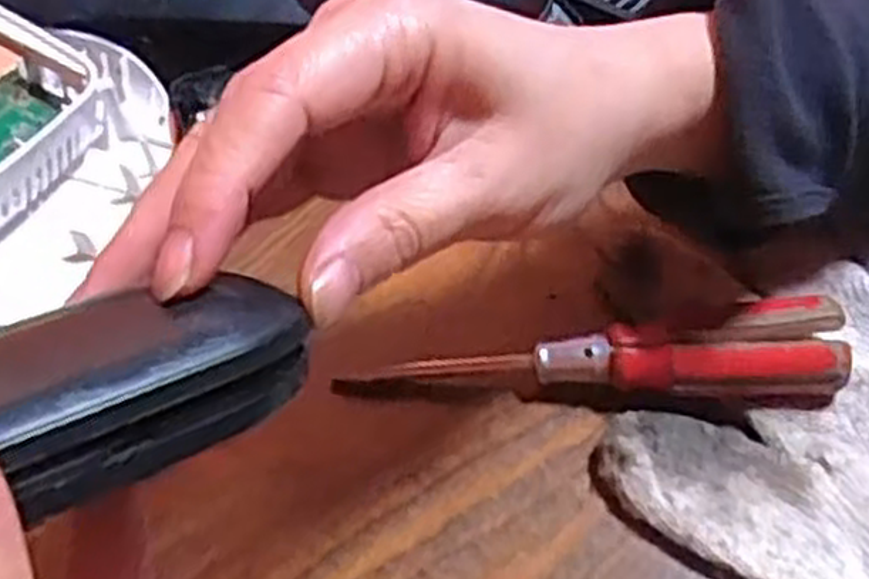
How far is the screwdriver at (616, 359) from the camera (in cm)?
29.7
